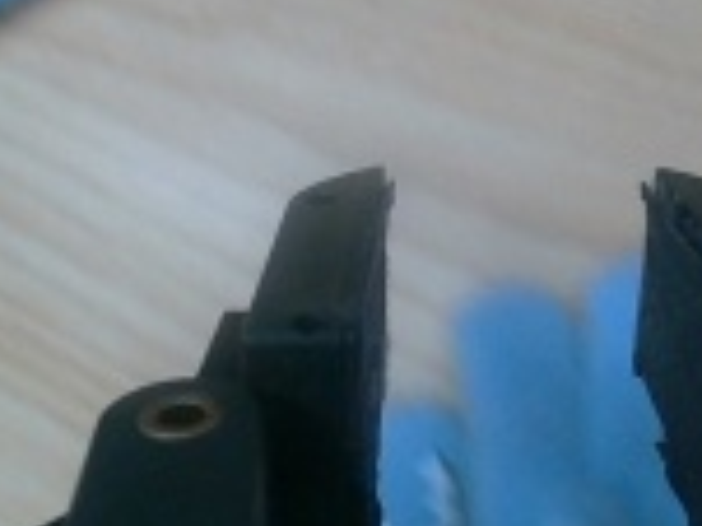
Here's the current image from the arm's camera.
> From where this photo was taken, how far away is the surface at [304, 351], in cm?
about 7.5 cm
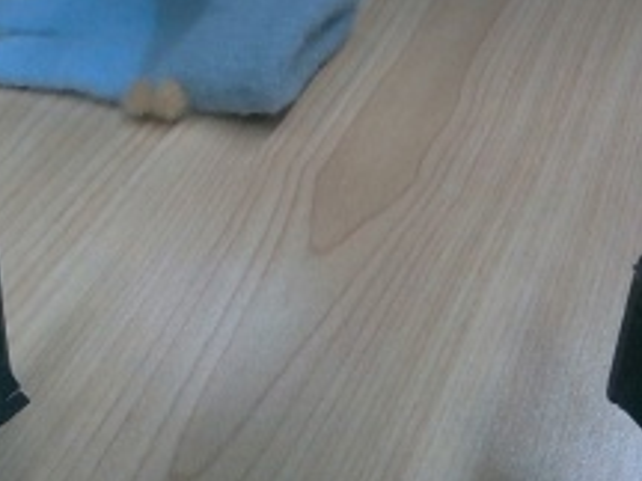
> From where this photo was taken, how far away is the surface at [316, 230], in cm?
about 15.3 cm
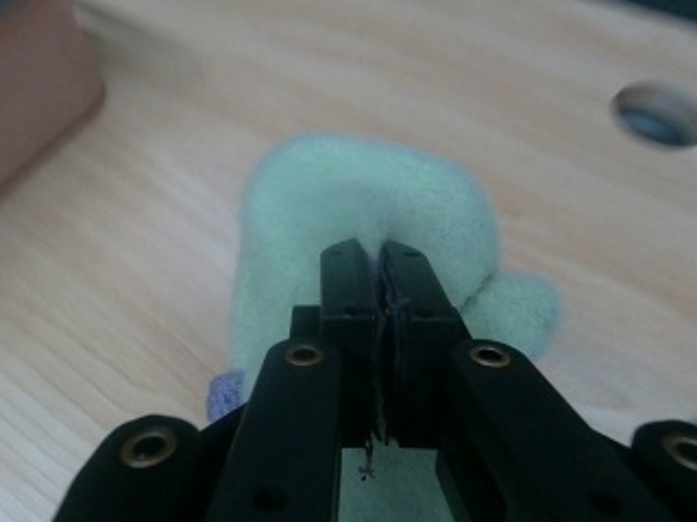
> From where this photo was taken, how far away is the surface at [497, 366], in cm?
about 7.0 cm
